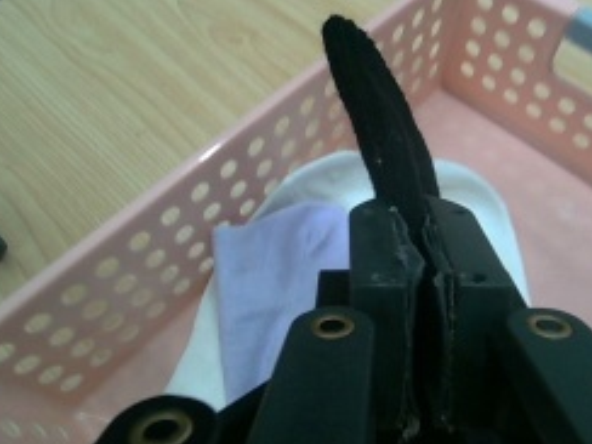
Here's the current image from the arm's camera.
Query: Where along the depth axis is the white cloth at pixel column 333, row 180, counting from the camera? Answer in inches. Format: JSON
Result: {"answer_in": 10.3}
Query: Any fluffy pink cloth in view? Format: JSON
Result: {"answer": false}
Query: Find the pale purple cloth. Give the pixel, then the depth in inches. Format: JSON
Result: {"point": [265, 272], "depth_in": 9.5}
